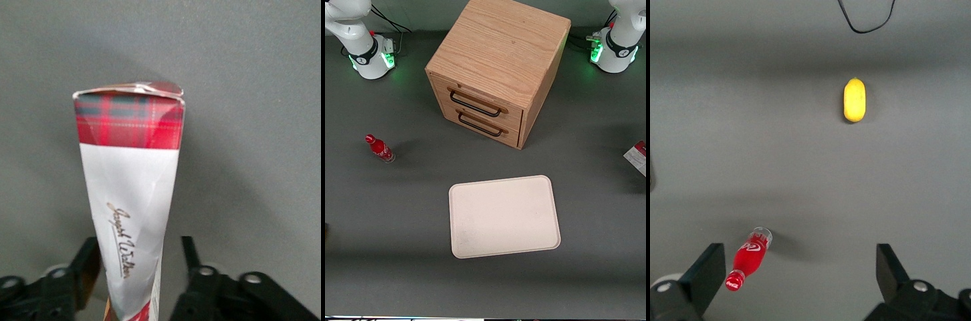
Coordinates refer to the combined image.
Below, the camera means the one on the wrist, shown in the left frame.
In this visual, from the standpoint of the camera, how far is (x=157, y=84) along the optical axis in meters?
0.17

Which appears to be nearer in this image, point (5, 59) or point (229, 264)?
point (5, 59)

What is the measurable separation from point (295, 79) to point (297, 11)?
0.137ft

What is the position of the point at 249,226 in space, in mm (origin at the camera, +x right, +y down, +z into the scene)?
(73, 54, 214)

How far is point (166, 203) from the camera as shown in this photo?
0.11 metres

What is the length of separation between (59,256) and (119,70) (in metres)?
0.17

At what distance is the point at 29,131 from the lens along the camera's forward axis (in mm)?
207

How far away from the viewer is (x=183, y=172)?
0.674ft

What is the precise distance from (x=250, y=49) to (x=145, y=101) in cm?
12.3

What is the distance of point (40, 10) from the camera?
181 mm

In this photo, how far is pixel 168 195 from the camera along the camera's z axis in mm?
106

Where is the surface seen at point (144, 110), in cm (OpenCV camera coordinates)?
(-0.6, -1.7, 9.0)

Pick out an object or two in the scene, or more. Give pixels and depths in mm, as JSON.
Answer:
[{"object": "box", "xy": [130, 173], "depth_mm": 96}]

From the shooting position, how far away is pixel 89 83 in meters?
0.19

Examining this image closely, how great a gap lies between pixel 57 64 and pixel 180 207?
14.5cm

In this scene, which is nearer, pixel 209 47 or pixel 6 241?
pixel 209 47

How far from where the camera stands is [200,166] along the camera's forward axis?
0.20m

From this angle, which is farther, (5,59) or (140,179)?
(5,59)
